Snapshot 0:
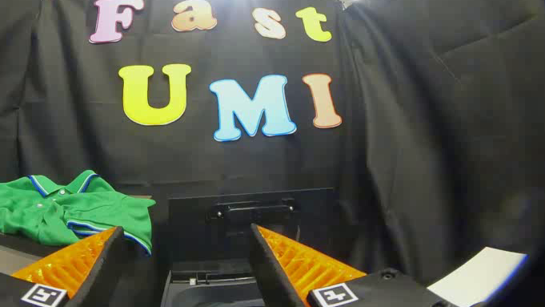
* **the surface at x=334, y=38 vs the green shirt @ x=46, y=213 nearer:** The green shirt @ x=46, y=213.
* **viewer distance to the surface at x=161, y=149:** 1011 mm.
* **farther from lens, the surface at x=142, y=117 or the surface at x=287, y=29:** The surface at x=287, y=29.
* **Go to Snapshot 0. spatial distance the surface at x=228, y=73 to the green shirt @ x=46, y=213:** 1047 mm.
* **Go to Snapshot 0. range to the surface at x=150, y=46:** 1036 mm.
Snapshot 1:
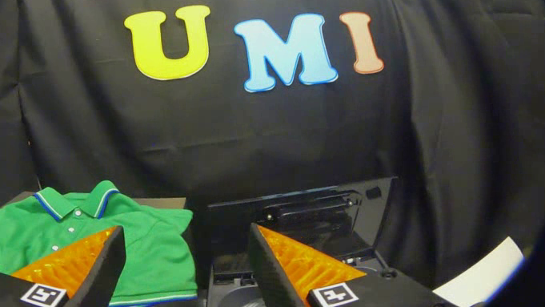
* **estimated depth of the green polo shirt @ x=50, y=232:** 258 mm.
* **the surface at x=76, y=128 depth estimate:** 750 mm.
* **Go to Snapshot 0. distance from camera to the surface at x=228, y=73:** 1135 mm.
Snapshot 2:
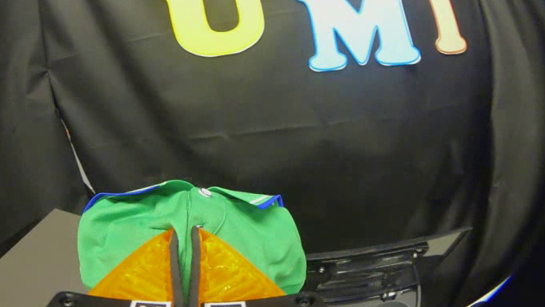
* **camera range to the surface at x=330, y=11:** 673 mm.
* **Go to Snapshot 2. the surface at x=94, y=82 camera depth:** 678 mm.
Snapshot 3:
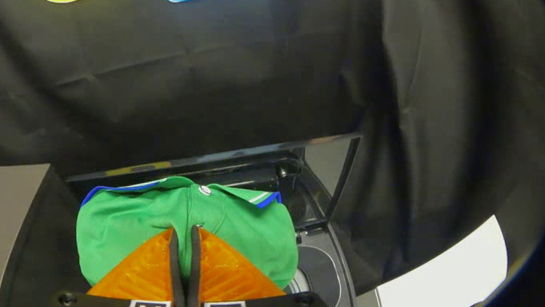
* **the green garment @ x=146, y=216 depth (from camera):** 140 mm.
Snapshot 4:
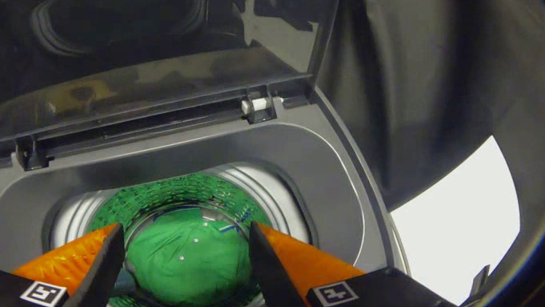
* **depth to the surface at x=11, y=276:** 46 mm.
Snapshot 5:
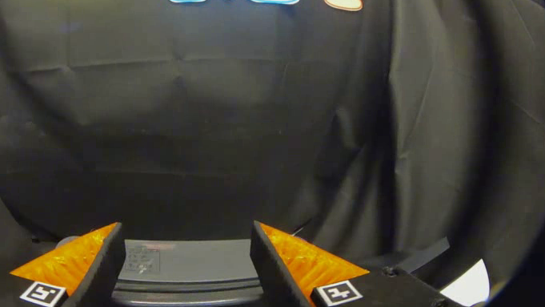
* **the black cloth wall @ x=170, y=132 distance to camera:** 711 mm.
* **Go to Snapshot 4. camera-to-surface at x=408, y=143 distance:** 698 mm.
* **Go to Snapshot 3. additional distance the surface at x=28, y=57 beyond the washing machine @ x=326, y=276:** 81 mm.
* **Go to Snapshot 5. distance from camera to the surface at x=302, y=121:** 876 mm.
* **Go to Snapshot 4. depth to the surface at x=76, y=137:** 190 mm.
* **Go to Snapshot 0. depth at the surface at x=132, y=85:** 985 mm.
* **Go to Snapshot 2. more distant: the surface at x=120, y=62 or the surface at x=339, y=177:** The surface at x=339, y=177.
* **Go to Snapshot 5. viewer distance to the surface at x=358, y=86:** 886 mm.
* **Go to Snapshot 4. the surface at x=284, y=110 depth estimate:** 259 mm.
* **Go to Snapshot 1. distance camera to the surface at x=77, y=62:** 704 mm.
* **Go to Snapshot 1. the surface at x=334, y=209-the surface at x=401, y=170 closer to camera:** The surface at x=334, y=209.
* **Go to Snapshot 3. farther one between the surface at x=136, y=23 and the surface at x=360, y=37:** The surface at x=360, y=37.
